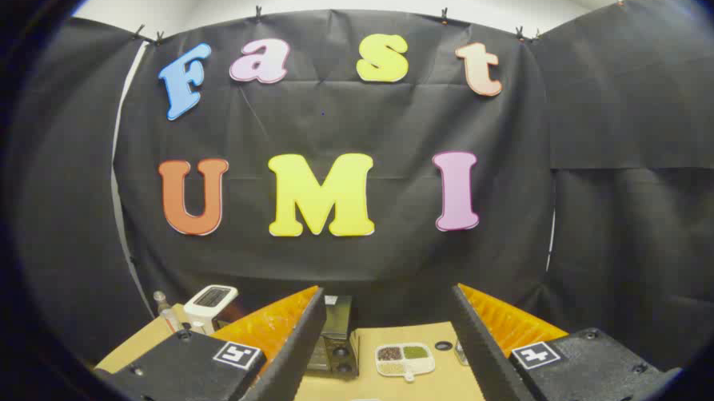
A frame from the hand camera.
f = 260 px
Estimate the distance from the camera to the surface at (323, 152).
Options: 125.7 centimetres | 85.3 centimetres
85.3 centimetres
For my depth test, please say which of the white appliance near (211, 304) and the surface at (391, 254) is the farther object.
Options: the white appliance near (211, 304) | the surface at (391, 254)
the surface at (391, 254)
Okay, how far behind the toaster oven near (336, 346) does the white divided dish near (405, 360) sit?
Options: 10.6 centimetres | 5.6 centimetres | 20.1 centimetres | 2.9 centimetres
10.6 centimetres
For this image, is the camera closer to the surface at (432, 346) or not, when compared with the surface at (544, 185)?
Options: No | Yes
Yes
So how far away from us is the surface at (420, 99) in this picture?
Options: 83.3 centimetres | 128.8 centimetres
83.3 centimetres
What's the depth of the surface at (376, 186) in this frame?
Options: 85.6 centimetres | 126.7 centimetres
85.6 centimetres
